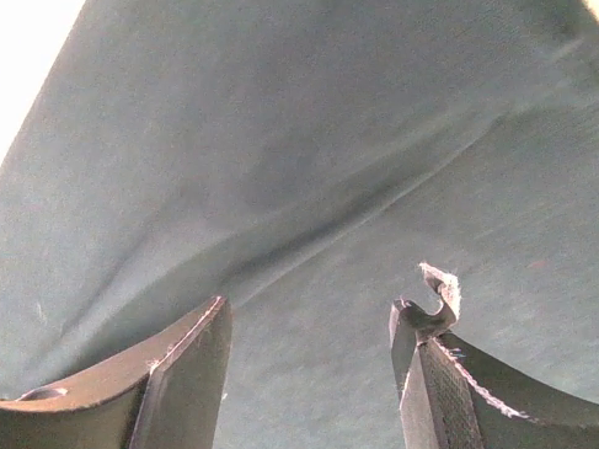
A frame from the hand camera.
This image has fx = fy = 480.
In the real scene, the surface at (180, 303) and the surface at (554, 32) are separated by 19 centimeters, point to point.
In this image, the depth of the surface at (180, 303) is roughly 24 centimeters.
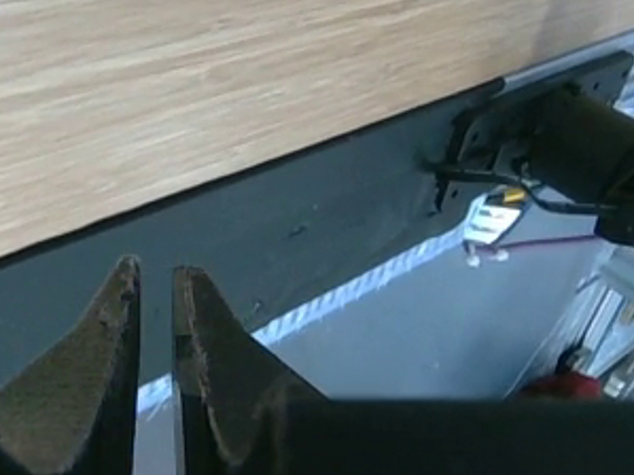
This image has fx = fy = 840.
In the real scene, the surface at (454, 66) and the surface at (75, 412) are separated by 41 centimeters, point to point.
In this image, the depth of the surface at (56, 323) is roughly 33 centimeters.
